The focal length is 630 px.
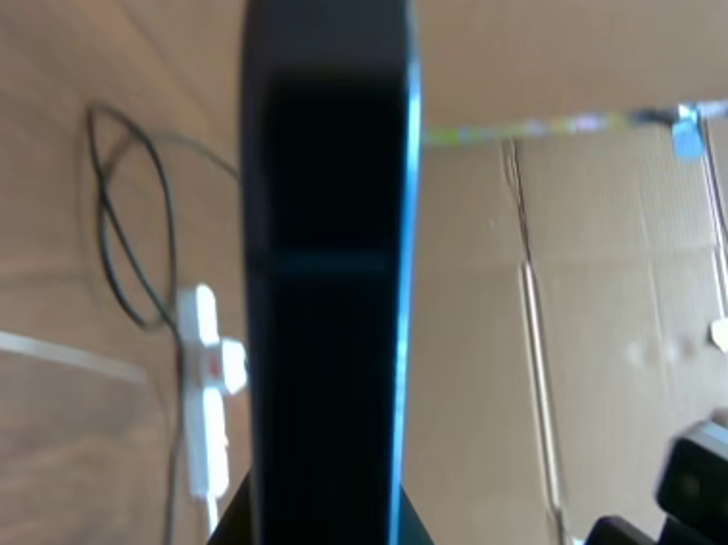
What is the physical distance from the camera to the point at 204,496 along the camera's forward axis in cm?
61.9

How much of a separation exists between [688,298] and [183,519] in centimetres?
81.5

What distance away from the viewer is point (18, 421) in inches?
13.48

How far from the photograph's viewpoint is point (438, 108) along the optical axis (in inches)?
36.50

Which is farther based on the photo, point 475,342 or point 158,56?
point 475,342

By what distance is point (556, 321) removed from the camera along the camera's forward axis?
100.7cm

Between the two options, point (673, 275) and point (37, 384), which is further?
point (673, 275)

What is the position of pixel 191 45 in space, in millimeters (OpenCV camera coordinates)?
(-186, -244, 654)

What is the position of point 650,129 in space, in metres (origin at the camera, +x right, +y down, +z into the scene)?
(0.462, -0.232, 1.026)

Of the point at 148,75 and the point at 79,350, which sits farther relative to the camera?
the point at 148,75

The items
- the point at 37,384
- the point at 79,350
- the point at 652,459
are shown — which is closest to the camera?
the point at 37,384

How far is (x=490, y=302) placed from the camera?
1.016 metres

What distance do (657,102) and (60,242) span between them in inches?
35.85

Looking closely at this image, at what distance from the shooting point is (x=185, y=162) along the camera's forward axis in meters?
0.700

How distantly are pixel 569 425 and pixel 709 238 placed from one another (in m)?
0.367

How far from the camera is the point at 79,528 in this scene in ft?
1.299

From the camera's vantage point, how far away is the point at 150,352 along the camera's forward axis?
1.785 ft

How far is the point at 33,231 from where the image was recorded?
375mm

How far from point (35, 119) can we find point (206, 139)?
0.411 meters

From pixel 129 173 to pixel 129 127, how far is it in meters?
0.045

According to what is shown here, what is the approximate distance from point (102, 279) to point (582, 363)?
0.773 metres

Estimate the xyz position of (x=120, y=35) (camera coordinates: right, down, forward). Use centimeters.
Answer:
(-21.9, -21.3, 54.2)

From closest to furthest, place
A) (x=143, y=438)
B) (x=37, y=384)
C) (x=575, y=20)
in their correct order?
(x=37, y=384) < (x=143, y=438) < (x=575, y=20)
